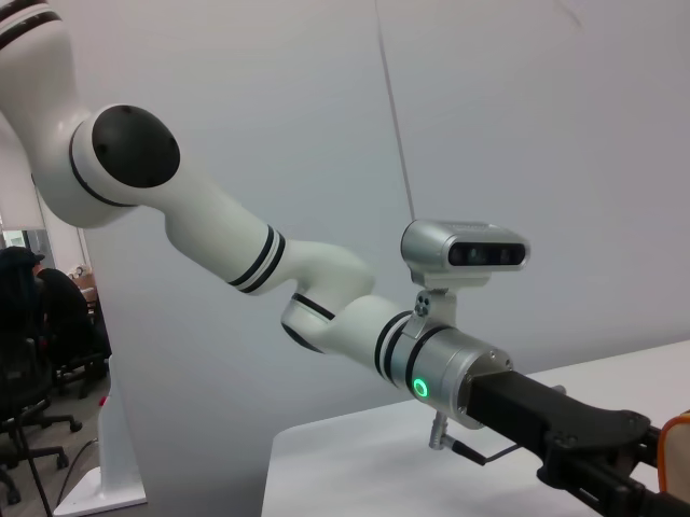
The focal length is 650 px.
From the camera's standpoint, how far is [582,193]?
34.12 inches

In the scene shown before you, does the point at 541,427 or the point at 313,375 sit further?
the point at 313,375

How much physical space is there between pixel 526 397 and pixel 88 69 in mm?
673

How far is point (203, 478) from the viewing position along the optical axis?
0.86m

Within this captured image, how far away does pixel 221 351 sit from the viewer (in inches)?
33.07

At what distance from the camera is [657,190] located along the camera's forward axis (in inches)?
34.17

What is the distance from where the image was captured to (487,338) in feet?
2.90

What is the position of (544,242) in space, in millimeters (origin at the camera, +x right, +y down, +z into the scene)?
(256, -23, 872)

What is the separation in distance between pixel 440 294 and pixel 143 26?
552 millimetres

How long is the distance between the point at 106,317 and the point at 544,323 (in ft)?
1.88

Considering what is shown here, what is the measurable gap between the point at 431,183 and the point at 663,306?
35.4 centimetres

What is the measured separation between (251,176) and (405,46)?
0.26 meters

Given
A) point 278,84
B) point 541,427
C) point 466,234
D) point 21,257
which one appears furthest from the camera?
point 21,257

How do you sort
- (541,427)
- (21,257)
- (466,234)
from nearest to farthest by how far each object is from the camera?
(541,427)
(466,234)
(21,257)

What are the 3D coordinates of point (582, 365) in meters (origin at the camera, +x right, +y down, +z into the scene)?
(0.289, 0.133, 0.826)

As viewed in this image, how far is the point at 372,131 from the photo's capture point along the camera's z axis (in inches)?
33.49

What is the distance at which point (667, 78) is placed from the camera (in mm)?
853

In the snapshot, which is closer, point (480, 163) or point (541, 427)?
point (541, 427)

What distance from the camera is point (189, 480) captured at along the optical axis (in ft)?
2.81

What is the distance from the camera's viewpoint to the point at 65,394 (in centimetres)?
448.2

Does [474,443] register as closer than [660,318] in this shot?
Yes

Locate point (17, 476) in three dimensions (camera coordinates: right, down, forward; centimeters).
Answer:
(-165.9, 107.6, 326.5)

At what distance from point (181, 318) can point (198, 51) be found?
1.110ft
